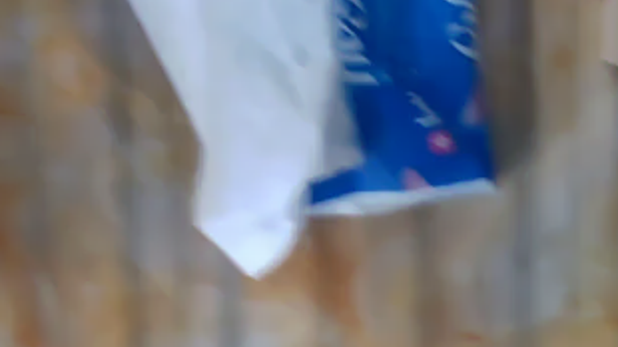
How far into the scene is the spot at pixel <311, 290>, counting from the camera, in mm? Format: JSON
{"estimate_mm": 347}
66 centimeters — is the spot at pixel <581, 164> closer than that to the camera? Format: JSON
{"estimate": true}
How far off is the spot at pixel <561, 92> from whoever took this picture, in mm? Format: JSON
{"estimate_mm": 327}
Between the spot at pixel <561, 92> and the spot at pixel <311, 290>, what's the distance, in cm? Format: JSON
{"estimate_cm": 12.0}
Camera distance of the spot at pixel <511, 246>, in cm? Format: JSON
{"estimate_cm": 34.0}
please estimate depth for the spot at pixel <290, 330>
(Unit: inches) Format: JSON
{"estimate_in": 13.8}
